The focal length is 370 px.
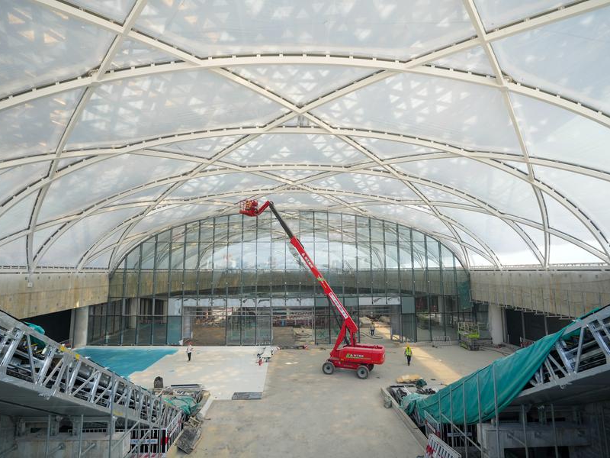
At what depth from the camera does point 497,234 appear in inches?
1165

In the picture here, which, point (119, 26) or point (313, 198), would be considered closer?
point (119, 26)

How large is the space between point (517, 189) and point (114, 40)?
818 inches

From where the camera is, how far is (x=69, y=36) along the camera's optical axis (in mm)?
9653

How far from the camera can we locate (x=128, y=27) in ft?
31.2

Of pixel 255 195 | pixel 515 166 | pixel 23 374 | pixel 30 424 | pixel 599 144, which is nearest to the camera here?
pixel 23 374

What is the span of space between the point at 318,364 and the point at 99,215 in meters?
19.0

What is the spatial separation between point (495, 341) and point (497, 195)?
18.5m

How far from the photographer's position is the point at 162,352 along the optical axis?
31659mm

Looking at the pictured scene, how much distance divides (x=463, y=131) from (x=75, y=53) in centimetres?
1468

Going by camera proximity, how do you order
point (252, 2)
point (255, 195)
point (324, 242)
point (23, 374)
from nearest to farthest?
point (23, 374)
point (252, 2)
point (255, 195)
point (324, 242)

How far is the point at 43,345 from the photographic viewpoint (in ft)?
29.7

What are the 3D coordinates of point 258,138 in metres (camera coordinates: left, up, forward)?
(2.40, 4.59, 18.85)

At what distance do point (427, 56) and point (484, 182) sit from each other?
502 inches

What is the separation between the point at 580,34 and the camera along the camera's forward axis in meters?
9.71

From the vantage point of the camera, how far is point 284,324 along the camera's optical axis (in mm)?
34616

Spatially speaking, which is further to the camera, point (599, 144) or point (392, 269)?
point (392, 269)

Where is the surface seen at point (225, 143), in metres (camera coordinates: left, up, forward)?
(4.14, 4.40, 19.14)

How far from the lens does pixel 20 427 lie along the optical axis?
11.5 metres

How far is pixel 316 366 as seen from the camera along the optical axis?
1033 inches

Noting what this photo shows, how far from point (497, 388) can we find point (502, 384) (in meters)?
0.31

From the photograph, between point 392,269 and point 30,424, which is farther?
point 392,269

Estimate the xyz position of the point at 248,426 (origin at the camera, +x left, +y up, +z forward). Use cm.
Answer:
(244, -854, 1603)
